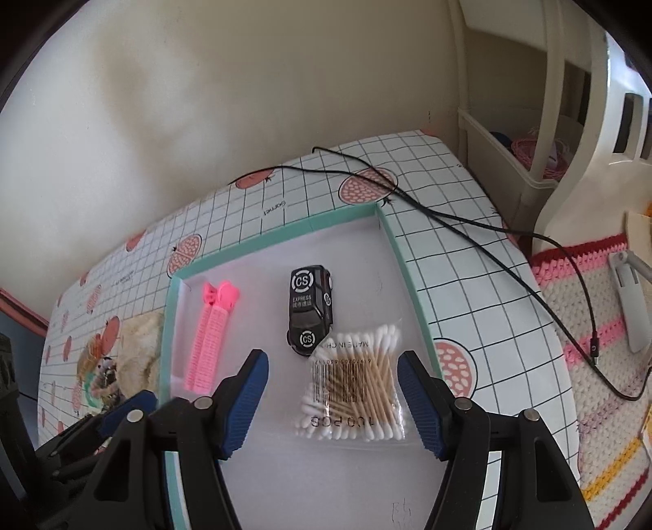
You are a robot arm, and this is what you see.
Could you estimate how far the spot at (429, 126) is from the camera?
Relative to the camera, the spot at (429, 126) sits at a depth of 33.8 centimetres.
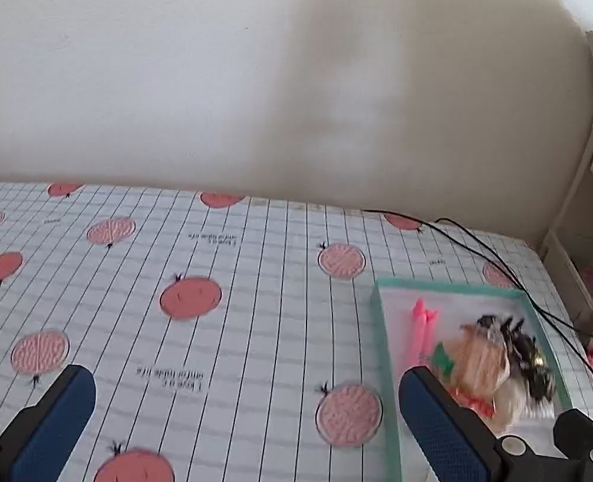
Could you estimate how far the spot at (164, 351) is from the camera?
Relative to the camera, the spot at (164, 351) sits at a depth of 31.7 centimetres.
